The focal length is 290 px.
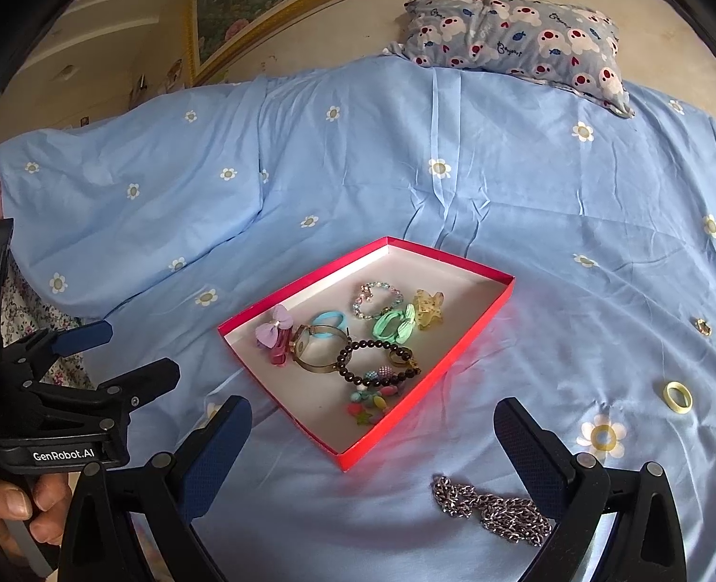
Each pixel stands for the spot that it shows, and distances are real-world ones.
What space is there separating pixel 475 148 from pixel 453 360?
0.459m

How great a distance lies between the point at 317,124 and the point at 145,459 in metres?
0.780

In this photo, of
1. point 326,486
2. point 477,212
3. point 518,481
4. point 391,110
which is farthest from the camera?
point 391,110

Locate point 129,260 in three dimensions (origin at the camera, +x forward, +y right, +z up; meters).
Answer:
(0.538, -0.549, 0.087)

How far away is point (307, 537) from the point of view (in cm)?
12.7

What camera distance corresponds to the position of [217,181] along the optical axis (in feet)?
2.480

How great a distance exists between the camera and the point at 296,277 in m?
0.466

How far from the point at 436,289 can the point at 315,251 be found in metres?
0.265

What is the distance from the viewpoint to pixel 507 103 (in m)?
0.448

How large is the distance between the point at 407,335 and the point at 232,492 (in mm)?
210

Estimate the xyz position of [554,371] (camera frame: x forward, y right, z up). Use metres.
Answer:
(0.211, 0.177, -0.070)

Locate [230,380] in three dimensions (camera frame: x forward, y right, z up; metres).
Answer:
(0.266, -0.131, -0.089)

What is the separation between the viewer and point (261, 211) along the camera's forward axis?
0.817 metres

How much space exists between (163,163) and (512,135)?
0.893 metres

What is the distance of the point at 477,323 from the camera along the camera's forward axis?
0.254 m

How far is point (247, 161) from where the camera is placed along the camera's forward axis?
0.797m

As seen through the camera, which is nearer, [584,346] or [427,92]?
[584,346]

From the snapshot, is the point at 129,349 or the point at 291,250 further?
the point at 291,250

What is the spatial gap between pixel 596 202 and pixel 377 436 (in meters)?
0.529

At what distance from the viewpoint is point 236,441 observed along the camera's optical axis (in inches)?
3.33

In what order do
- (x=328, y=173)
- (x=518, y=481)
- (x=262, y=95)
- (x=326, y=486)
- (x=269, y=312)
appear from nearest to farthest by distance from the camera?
(x=518, y=481), (x=326, y=486), (x=269, y=312), (x=328, y=173), (x=262, y=95)

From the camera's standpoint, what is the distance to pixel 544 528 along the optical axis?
9.8cm

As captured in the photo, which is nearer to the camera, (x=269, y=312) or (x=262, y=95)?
(x=269, y=312)
